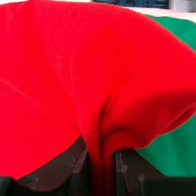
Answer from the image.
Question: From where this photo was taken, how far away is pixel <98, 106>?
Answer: 12.6 cm.

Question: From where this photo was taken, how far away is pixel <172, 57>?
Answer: 13.4 cm.

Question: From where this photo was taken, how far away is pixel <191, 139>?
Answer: 26.6 cm.

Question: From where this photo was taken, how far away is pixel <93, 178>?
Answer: 10.7 cm.

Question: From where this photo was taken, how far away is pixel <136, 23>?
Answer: 14.3 cm.

